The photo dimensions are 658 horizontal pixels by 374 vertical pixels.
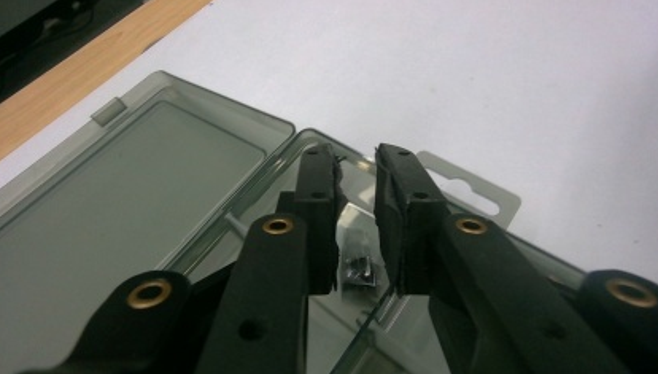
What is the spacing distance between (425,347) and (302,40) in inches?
8.20

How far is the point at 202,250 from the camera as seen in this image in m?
0.16

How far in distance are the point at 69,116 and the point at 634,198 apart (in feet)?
1.08

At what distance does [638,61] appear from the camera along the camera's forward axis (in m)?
0.19

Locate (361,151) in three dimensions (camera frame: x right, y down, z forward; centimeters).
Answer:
(1.8, -1.9, 18.6)

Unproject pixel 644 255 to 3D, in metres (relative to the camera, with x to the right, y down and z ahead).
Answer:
(0.130, 0.028, 0.140)

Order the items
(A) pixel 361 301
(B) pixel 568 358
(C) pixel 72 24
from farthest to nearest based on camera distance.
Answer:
(C) pixel 72 24 → (A) pixel 361 301 → (B) pixel 568 358

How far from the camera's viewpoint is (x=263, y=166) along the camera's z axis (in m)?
0.18

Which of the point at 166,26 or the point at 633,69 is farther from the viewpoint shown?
the point at 166,26

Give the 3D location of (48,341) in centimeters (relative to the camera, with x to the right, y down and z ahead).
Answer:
(-12.3, 6.8, 15.2)

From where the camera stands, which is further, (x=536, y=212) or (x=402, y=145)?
(x=402, y=145)

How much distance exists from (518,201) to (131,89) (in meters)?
0.25

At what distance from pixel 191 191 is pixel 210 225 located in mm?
26

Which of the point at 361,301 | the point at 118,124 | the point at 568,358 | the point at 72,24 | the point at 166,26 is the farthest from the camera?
the point at 72,24

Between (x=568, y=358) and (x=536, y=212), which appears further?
(x=536, y=212)

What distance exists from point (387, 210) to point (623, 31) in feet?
0.75

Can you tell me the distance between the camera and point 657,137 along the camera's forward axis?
16.7 centimetres

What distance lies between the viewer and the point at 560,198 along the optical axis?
15.8 cm

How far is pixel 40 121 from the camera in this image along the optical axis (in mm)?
267

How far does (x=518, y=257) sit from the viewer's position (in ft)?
0.21

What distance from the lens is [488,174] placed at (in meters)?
0.17

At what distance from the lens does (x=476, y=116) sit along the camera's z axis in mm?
189

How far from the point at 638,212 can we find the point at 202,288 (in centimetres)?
18.0
